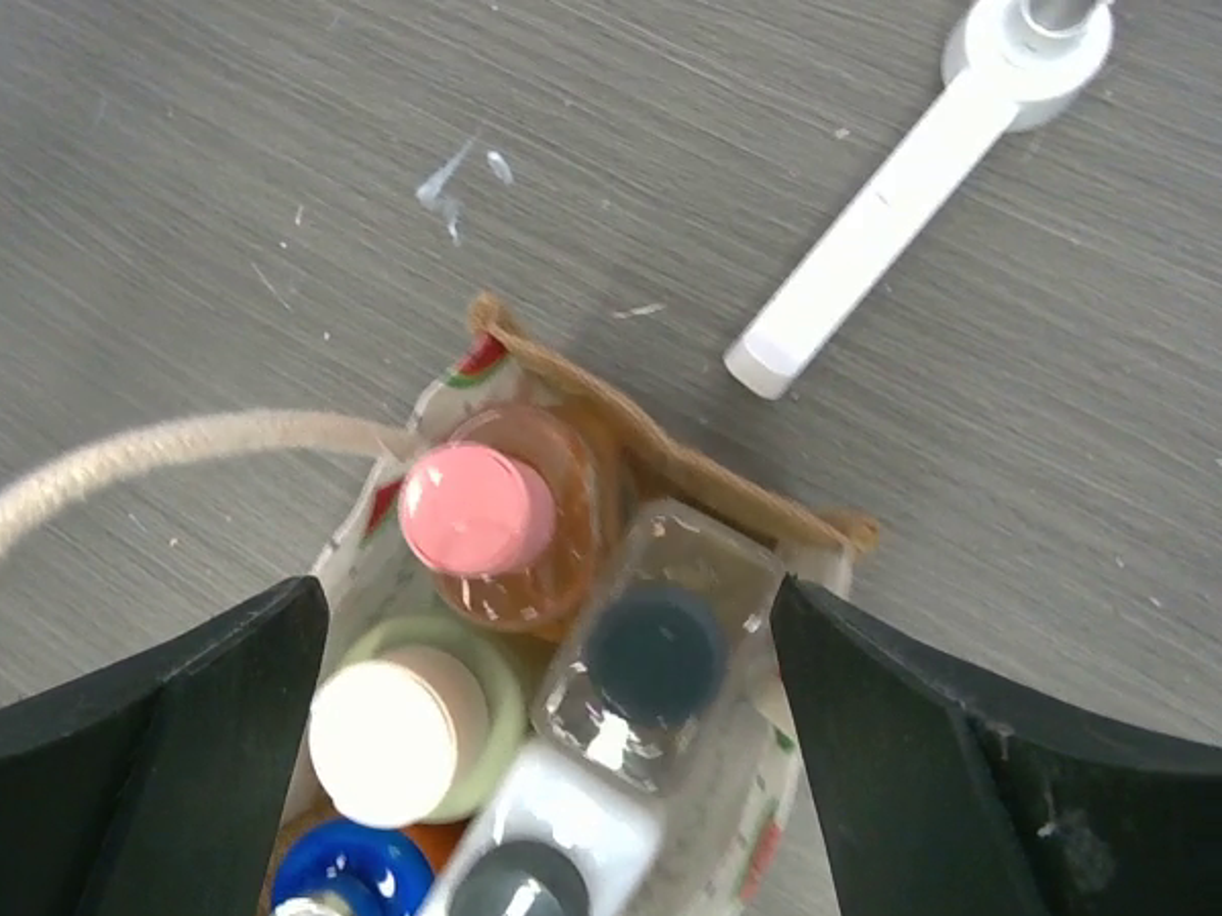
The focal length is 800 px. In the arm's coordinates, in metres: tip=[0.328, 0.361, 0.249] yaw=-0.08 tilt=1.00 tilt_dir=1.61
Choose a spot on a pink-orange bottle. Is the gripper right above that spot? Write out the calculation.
Pink-orange bottle: at (508, 511)
Spot straight below the gripper: (594, 593)
Offset right in the picture ≈ -0.013 m
Offset up in the picture ≈ 0.018 m
Picture right, in the arm's axes = (cos(yaw), sin(yaw)) = (cos(-0.08), sin(-0.08)) = (0.997, -0.080)
Picture up, in the arm's axes = (-sin(yaw), cos(yaw)) = (0.080, 0.997)
Move = offset right × picture right + offset up × picture up = -0.013 × (0.997, -0.080) + 0.018 × (0.080, 0.997) = (-0.012, 0.019) m
New position = tip + move = (0.328, 0.361) + (-0.012, 0.019) = (0.316, 0.380) m
Length of the move = √((-0.012)² + 0.019²) = 0.022 m
Lined up (within 0.02 m)? 0.022 ≥ 0.02, so no
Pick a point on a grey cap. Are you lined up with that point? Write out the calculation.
Grey cap: at (521, 906)
Spot straight below the gripper: (594, 593)
Offset right in the picture ≈ -0.017 m
Offset up in the picture ≈ -0.078 m
Picture right, in the arm's axes = (cos(yaw), sin(yaw)) = (cos(-0.08), sin(-0.08)) = (0.997, -0.080)
Picture up, in the arm's axes = (-sin(yaw), cos(yaw)) = (0.080, 0.997)
Move = offset right × picture right + offset up × picture up = -0.017 × (0.997, -0.080) + (-0.078) × (0.080, 0.997) = (-0.023, -0.076) m
New position = tip + move = (0.328, 0.361) + (-0.023, -0.076) = (0.305, 0.285) m
Length of the move = √((-0.023)² + (-0.076)²) = 0.079 m
Lined up (within 0.02 m)? 0.079 ≥ 0.02, so no
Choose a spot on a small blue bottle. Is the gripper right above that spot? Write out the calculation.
Small blue bottle: at (353, 882)
Spot straight below the gripper: (594, 593)
Offset right in the picture ≈ -0.078 m
Offset up in the picture ≈ -0.089 m
Picture right, in the arm's axes = (cos(yaw), sin(yaw)) = (cos(-0.08), sin(-0.08)) = (0.997, -0.080)
Picture up, in the arm's axes = (-sin(yaw), cos(yaw)) = (0.080, 0.997)
Move = offset right × picture right + offset up × picture up = -0.078 × (0.997, -0.080) + (-0.089) × (0.080, 0.997) = (-0.085, -0.082) m
New position = tip + move = (0.328, 0.361) + (-0.085, -0.082) = (0.243, 0.279) m
Length of the move = √((-0.085)² + (-0.082)²) = 0.118 m
Lined up (within 0.02 m)? 0.118 ≥ 0.02, so no
